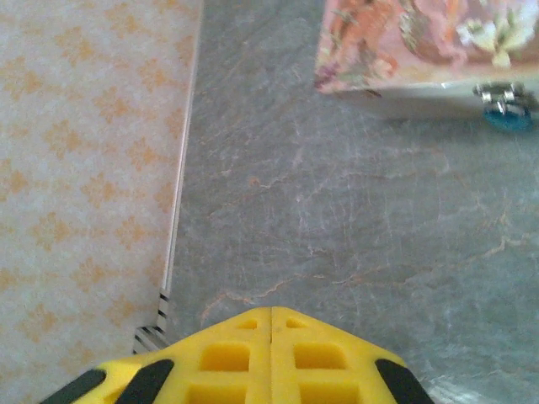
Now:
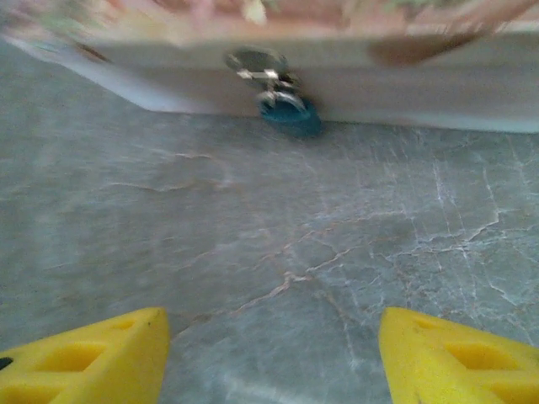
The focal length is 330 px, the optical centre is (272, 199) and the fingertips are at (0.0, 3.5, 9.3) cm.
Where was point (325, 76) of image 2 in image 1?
out of view
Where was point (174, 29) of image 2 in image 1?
[436, 75]
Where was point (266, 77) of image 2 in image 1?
[503, 96]
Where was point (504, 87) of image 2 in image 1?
out of view
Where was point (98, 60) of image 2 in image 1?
[373, 96]
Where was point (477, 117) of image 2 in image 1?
out of view
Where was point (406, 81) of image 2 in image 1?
out of view
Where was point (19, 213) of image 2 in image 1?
[282, 195]
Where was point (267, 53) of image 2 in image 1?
[509, 84]
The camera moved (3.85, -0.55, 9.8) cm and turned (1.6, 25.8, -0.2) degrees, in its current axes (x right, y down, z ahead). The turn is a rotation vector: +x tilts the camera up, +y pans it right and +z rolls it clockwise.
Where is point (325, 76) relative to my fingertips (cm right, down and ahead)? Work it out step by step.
Match in image 1: out of view, so can't triangulate
Depth by eye ≈ 12.2 cm
Right of the camera = (x − centre x) × depth / focal length = (325 − 272) × 12.2 / 330 = 2.0 cm
Down from the camera = (y − centre y) × depth / focal length = (76 − 199) × 12.2 / 330 = -4.5 cm
Offset = (right, down, depth) − fingertips = (2.0, -4.5, 12.2) − (0.0, 3.5, 9.3) = (2.0, -8.0, 2.9) cm
If I closed now, would that point be between the fingertips? no
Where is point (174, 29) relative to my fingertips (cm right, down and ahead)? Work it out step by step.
Match in image 1: (436, 75)
Lens distortion: small
Without the rotation = (436, 75) rotated by (-1.6, -25.8, 0.2) degrees = (275, 98)
Disparity in x = 275 − 174 = 101 px
Pixels from centre = 275 − 272 = 3 px
Depth = (focal length × move right − pixels from centre × move ahead) / disparity = (330 × 3.85 − 3 × 9.8) / 101 = (1270.5 − 29.4) / 101 = 1241.1 / 101 = 12.3 cm
Right of the camera = (x − centre x) × depth / focal length = (174 − 272) × 12.3 / 330 = -3.7 cm
Down from the camera = (y − centre y) × depth / focal length = (29 − 199) × 12.3 / 330 = -6.3 cm
Offset = (right, down, depth) − fingertips = (-3.7, -6.3, 12.3) − (0.0, 3.5, 9.3) = (-3.7, -9.8, 3.0) cm
If I closed now, would that point be between the fingertips? no
